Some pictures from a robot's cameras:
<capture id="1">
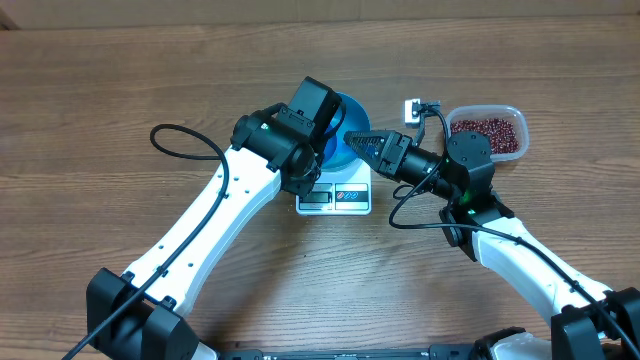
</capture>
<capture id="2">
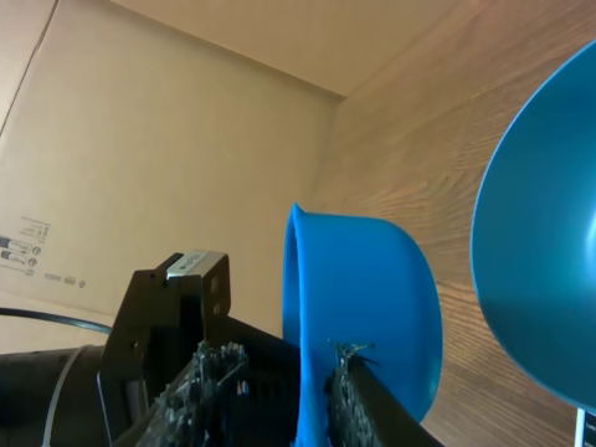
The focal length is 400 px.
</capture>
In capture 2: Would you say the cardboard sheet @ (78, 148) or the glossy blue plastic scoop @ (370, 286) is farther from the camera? The cardboard sheet
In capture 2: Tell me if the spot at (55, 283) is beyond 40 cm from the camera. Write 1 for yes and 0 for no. 1
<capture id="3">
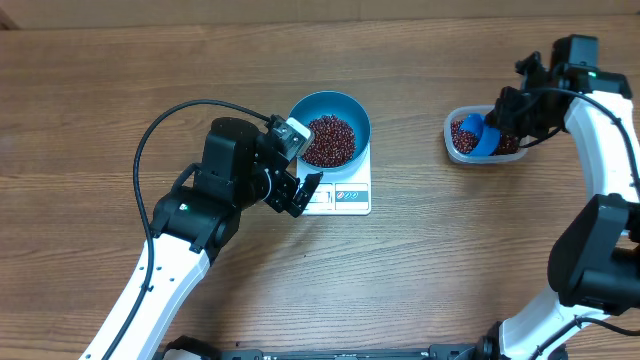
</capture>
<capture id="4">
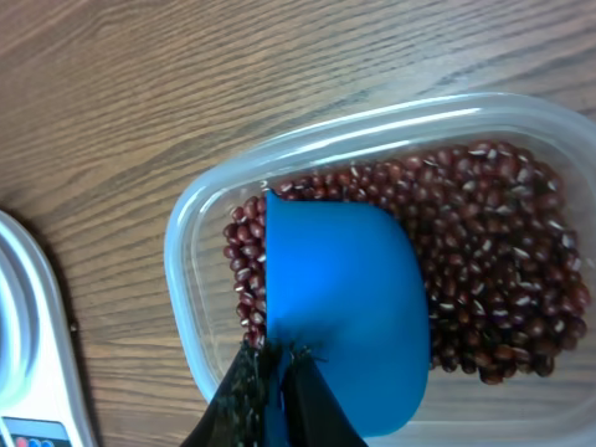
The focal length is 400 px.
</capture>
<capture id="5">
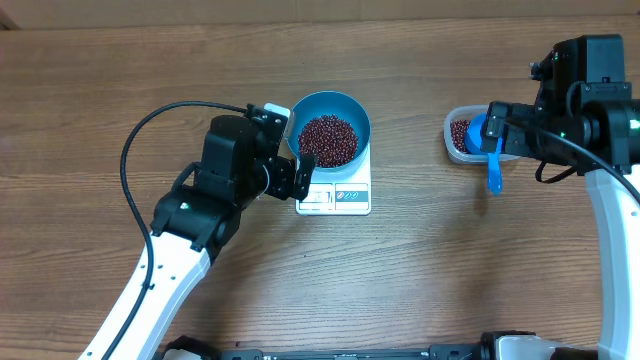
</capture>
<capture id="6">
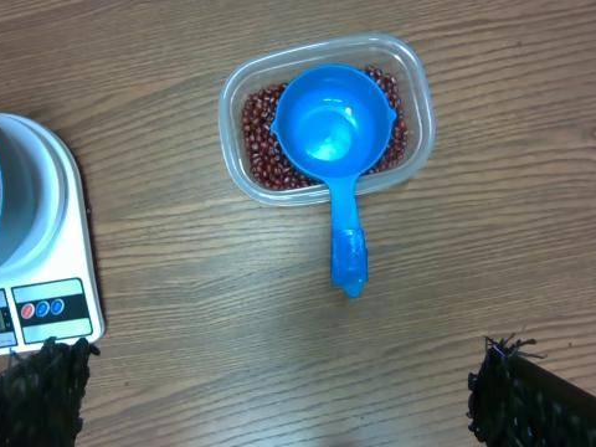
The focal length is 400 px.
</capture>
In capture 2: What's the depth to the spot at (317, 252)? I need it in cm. Approx. 12.2 cm
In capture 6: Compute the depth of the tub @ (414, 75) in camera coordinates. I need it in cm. Approx. 30.4 cm
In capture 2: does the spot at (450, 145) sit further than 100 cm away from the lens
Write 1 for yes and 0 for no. 0
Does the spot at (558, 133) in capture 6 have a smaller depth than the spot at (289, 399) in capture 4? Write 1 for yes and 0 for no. 0
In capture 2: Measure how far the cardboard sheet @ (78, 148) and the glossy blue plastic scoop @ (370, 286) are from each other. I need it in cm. Approx. 78.2 cm
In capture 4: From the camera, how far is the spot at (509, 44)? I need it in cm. Approx. 17.3 cm
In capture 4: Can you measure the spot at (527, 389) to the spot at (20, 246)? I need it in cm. Approx. 31.0 cm
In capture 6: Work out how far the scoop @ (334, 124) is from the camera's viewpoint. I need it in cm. Approx. 34.2 cm
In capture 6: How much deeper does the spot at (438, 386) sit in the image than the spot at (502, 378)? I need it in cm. Approx. 28.1 cm
